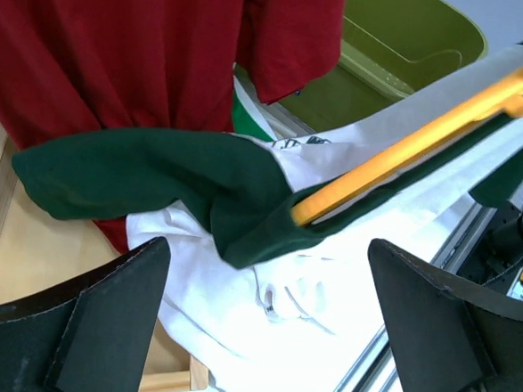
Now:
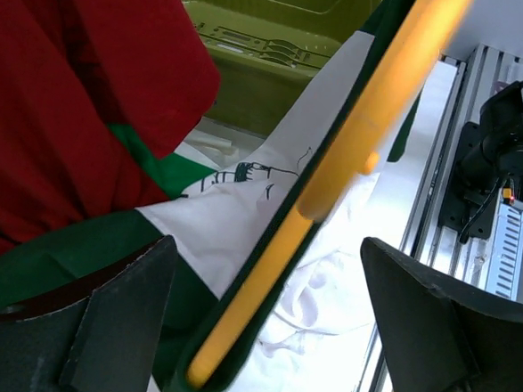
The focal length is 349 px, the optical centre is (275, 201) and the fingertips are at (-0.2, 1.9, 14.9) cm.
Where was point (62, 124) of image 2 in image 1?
[210, 34]
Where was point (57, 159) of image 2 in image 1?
[184, 65]
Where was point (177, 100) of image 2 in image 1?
[304, 55]
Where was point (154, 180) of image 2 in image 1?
[233, 128]
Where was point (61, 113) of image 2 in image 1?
[215, 24]
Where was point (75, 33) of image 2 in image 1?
out of view
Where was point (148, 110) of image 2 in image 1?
[279, 52]
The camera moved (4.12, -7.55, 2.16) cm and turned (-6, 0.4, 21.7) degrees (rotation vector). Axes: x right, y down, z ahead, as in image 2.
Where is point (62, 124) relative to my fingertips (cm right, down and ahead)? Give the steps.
Same point in image 1: (210, 34)
Lens distortion: small
Corrected for the turn = (210, 34) rotated by (6, -0.4, -21.7) degrees = (137, 26)
Parallax in y = 26 - 124 = -98 px
Pixels from centre = 26 - 201 = -175 px
Depth = (focal length * move down - pixels from centre * move ahead) / parallax = (349 * (-7.55) - (-175) * 2.16) / (-98) = (-2634.95 - (-378)) / (-98) = -2256.95 / (-98) = 23.0 cm
Right of the camera: about -14.2 cm
Down from the camera: about -5.2 cm
From the fingertips = (right, down, depth) - fingertips = (-14.2, -5.2, 23.0) - (-0.2, 1.9, 14.9) = (-14.0, -7.1, 8.1) cm
Between the fingers? no
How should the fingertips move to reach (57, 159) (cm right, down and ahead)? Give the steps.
Same point in image 1: (184, 65)
Lens distortion: small
Corrected for the turn = (184, 65) rotated by (6, -0.4, -21.7) degrees = (125, 68)
Parallax in y = 68 - 159 = -91 px
Pixels from centre = 68 - 201 = -133 px
Depth = (focal length * move down - pixels from centre * move ahead) / parallax = (349 * (-7.55) - (-133) * 2.16) / (-91) = (-2634.95 - (-287.28)) / (-91) = -2347.67 / (-91) = 25.8 cm
Right of the camera: about -16.4 cm
Down from the camera: about -3.1 cm
From the fingertips = (right, down, depth) - fingertips = (-16.4, -3.1, 25.8) - (-0.2, 1.9, 14.9) = (-16.2, -5.0, 10.9) cm
Between the fingers? no
